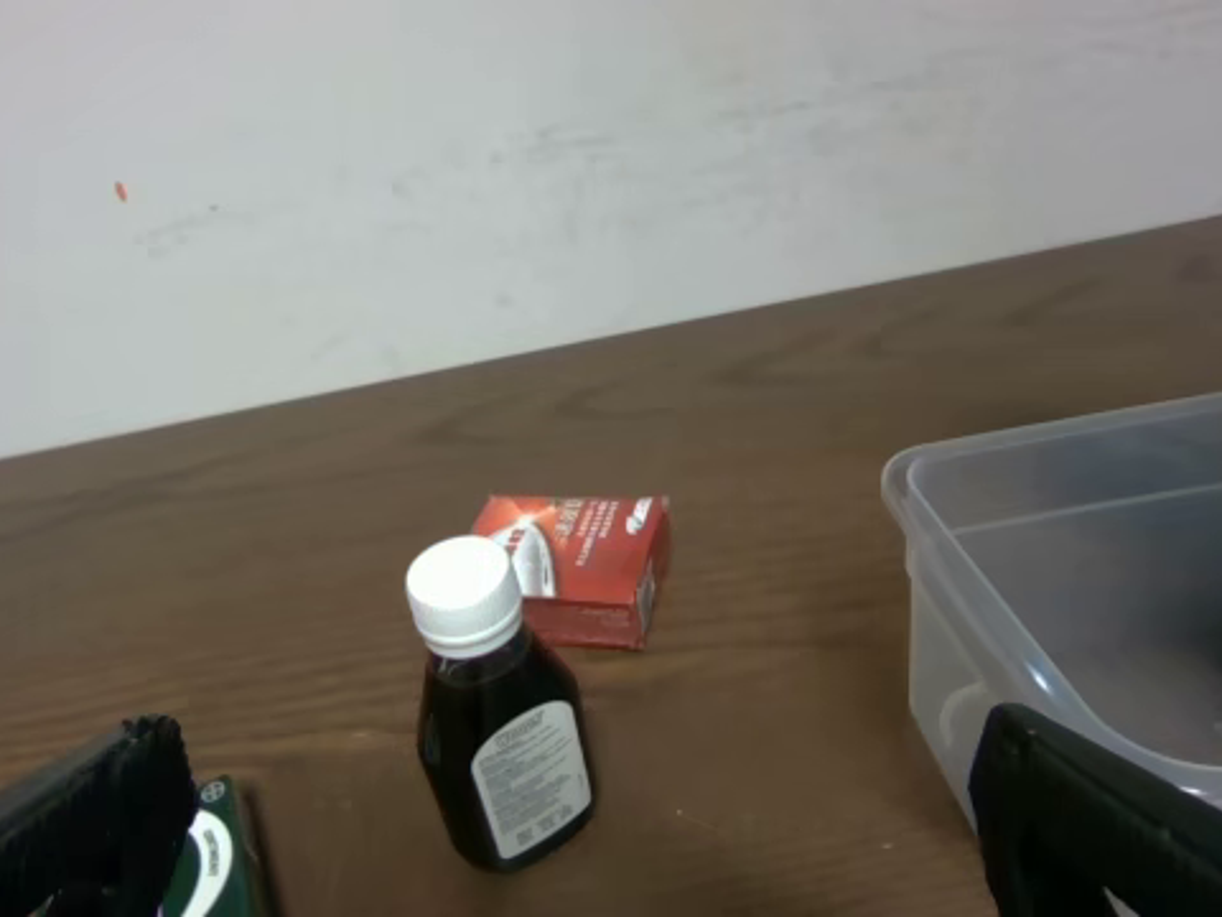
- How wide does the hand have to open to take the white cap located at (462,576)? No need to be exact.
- 1 in
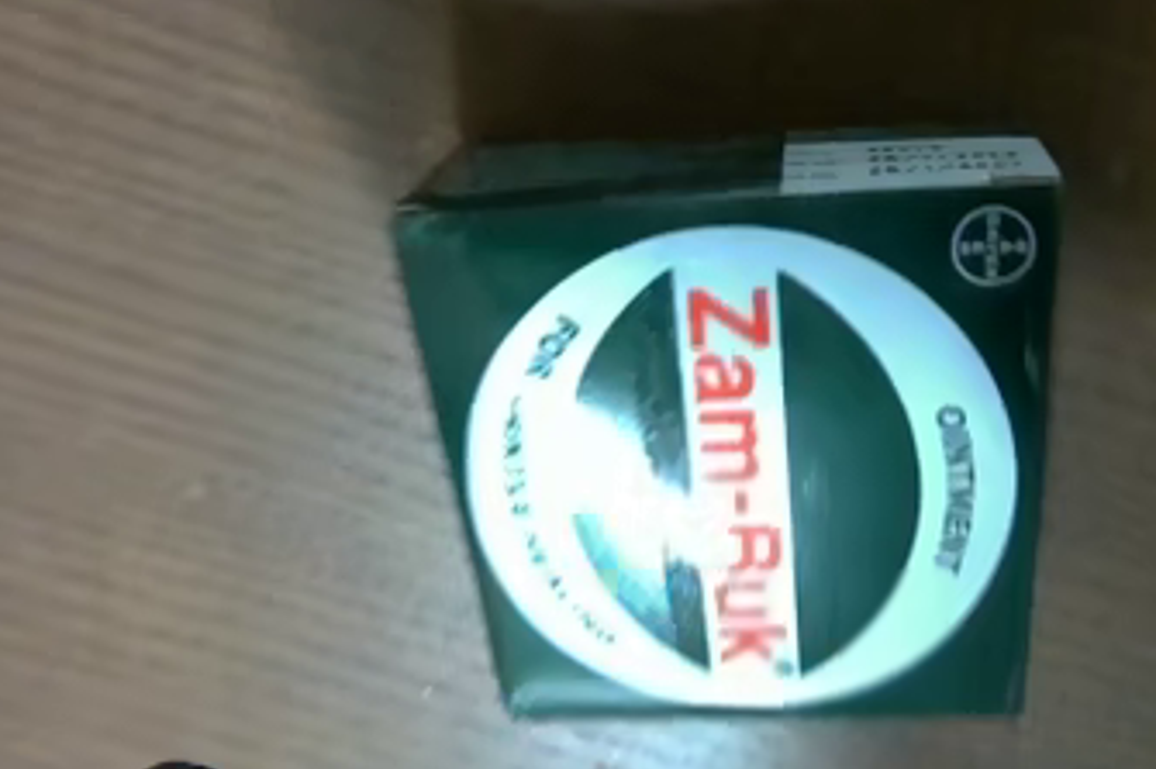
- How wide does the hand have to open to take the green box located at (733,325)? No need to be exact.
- 2 in
